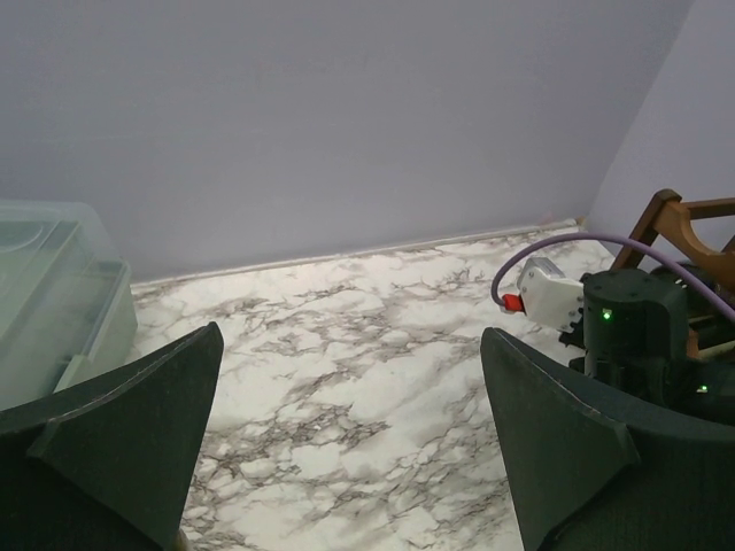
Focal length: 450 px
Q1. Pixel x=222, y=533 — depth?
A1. 46.2 cm.

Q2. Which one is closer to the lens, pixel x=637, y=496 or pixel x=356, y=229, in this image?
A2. Pixel x=637, y=496.

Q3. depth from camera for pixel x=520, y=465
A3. 11.2 cm.

